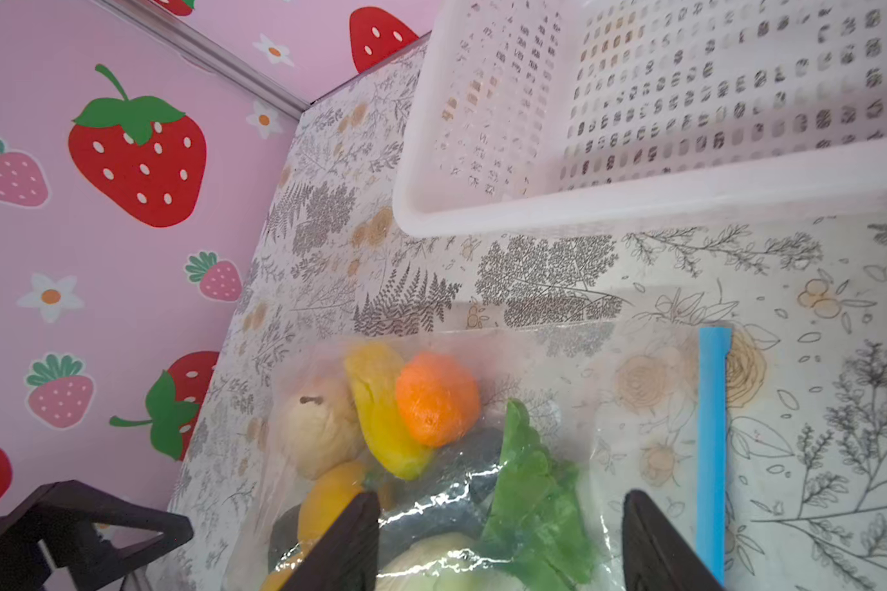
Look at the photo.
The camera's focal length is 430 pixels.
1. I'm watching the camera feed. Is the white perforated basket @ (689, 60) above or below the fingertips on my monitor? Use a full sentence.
In the 2D image, the white perforated basket @ (689, 60) is above the fingertips.
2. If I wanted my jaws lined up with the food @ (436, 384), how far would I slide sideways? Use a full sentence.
With respect to the gripper tips, the lateral displacement of the food @ (436, 384) is 3.8 centimeters to the left.
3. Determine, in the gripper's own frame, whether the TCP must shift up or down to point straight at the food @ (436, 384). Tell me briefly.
Shift down.
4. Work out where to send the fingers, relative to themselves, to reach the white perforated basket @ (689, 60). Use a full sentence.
The end effector reaches the white perforated basket with its fingertips after moving 12.4 centimeters to the right, 7.6 centimeters up and 24.1 centimeters forward.
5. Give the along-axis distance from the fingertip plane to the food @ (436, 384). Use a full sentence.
In the pointing direction, the distance still to close between the jaws and the food @ (436, 384) is 15.5 centimeters.
